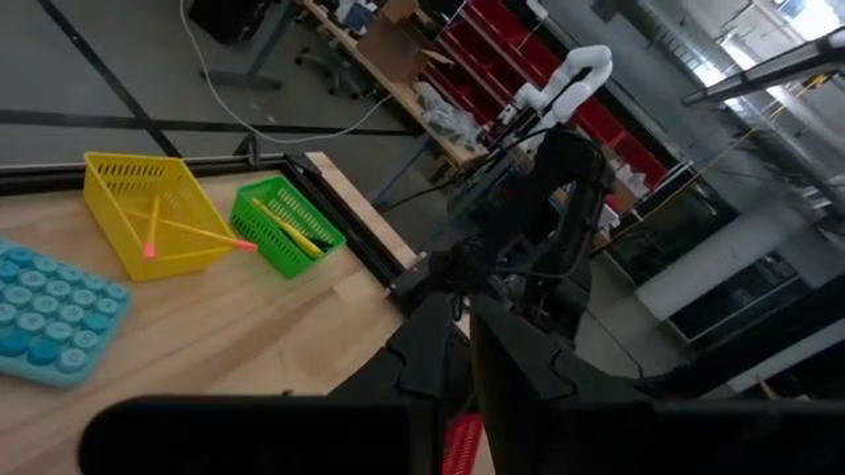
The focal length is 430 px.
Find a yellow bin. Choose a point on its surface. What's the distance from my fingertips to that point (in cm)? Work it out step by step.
Where the fingertips would meet: at (464, 316), depth: about 11.0 cm
Yellow bin: at (127, 178), depth: about 50.4 cm
Forward = object depth - fingertip depth = 50.4 - 11.0 = 39.4 cm
Right of the fingertips: about -36.4 cm
Down from the fingertips: about -9.4 cm
Distance = sqrt(forward^2 + right^2 + down^2) = sqrt(39.4^2 + (-36.4)^2 + (-9.4)^2) = 54.5 cm
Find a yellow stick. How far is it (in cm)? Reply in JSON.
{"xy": [235, 243], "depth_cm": 50.7}
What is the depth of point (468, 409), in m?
0.560
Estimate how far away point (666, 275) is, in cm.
487.0
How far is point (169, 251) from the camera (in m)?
0.505
